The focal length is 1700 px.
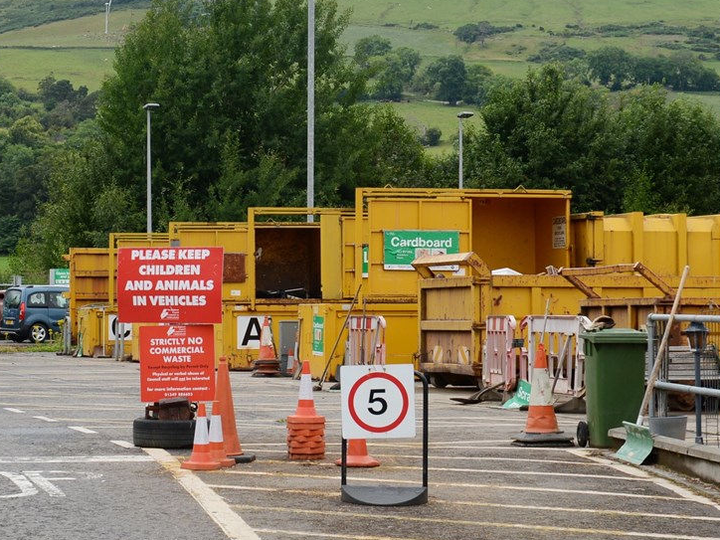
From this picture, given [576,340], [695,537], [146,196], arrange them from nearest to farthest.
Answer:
[695,537], [576,340], [146,196]

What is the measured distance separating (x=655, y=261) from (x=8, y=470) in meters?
18.3

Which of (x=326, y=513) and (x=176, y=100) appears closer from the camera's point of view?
(x=326, y=513)

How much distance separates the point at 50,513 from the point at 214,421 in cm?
306

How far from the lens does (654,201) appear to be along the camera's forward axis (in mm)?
65410

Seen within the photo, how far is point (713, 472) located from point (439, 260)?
1293cm

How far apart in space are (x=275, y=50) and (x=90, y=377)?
27890 millimetres

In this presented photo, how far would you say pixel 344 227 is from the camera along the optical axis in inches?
1189

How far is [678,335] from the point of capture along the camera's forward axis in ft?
72.2

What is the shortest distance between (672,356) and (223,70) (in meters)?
40.8

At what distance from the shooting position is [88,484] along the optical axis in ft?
42.5

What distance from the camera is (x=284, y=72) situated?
5783cm

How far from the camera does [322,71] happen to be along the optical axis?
57682 mm

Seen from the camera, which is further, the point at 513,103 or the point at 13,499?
the point at 513,103

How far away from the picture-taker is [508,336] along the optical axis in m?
23.8

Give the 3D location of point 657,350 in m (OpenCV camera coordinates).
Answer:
(2.69, 0.73, 15.86)

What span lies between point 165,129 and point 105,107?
11.3 ft

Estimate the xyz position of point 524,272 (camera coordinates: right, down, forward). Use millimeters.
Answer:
(3004, 46, 31804)

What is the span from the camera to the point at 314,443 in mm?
14904

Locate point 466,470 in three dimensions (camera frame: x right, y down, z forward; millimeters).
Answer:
(882, 1678, 14478)

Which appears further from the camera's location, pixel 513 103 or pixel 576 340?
pixel 513 103

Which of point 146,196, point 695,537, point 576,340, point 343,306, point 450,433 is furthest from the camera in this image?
point 146,196

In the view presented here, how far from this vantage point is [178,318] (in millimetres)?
15938
